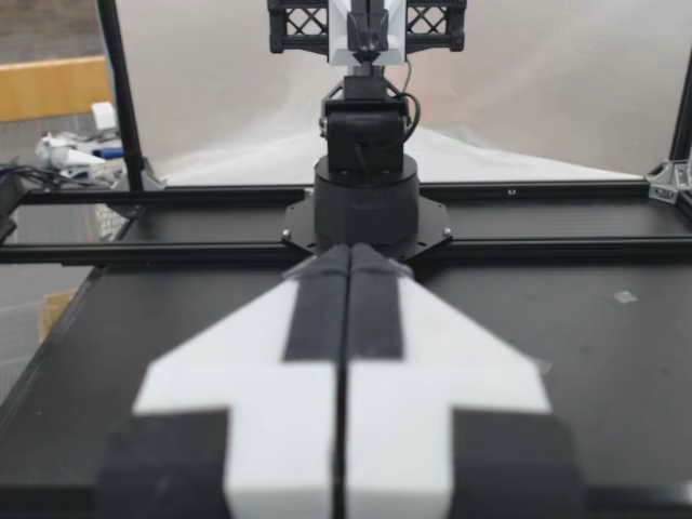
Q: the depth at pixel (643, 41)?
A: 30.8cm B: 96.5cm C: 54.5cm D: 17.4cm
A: B
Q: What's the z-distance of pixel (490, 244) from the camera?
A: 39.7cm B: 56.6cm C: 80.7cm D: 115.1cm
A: C
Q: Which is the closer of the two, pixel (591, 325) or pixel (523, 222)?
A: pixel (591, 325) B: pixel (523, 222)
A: A
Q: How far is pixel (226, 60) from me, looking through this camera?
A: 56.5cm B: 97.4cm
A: B
